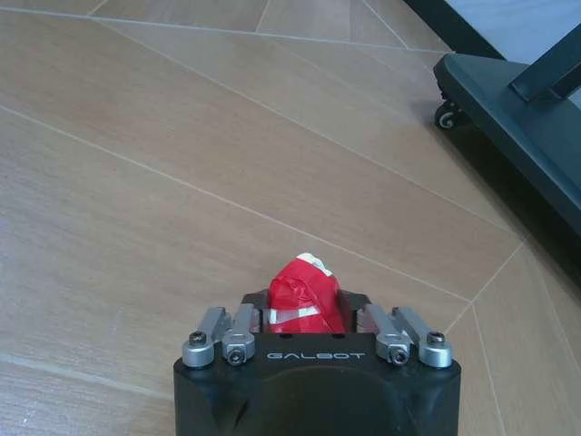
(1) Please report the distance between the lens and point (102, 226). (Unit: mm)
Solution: Estimated at 219 millimeters.
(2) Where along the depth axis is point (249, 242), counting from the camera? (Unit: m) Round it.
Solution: Point (249, 242) sits about 0.26 meters away.
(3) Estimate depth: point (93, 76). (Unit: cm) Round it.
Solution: Estimated at 28 centimeters.
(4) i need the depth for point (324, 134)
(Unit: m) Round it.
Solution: Somewhere near 0.39 meters.
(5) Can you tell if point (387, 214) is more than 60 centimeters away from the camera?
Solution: No
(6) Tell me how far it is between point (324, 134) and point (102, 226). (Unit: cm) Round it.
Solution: Approximately 25 centimeters.
